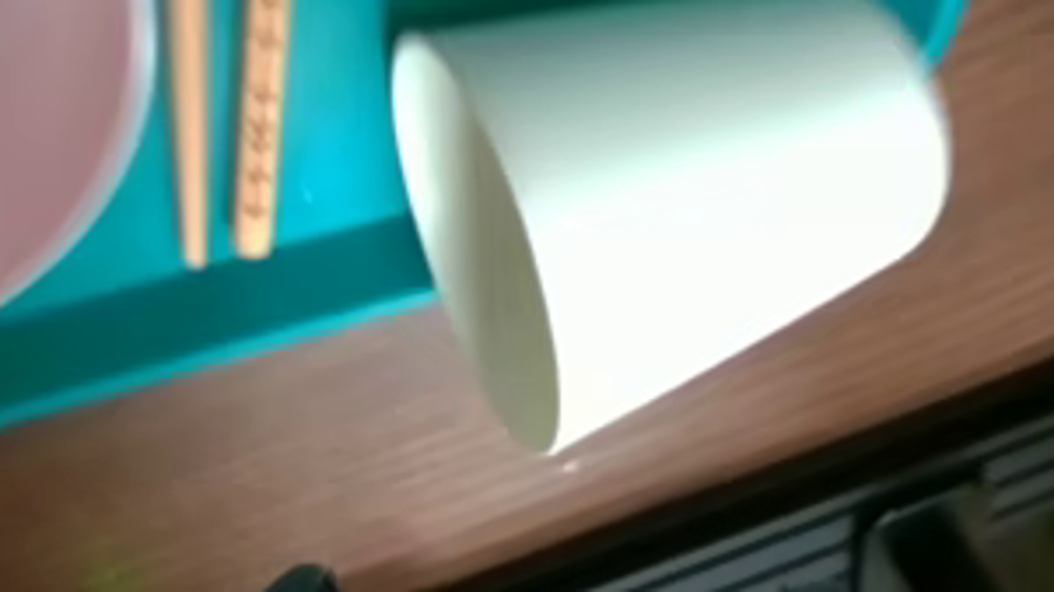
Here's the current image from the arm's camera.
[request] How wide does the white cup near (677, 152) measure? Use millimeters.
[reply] 61mm
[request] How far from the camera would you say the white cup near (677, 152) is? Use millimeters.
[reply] 171mm
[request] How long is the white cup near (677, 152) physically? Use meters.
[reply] 0.102m
